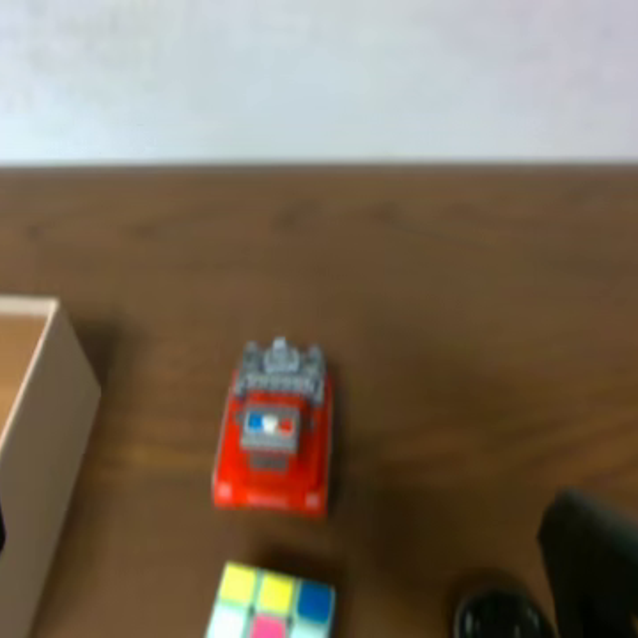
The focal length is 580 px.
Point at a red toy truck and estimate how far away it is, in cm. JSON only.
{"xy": [273, 454], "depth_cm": 30.8}
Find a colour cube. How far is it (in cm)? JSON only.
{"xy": [273, 605], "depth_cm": 27.2}
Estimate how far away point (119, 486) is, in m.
0.37
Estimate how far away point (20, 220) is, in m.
0.54
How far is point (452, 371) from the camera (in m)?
0.42
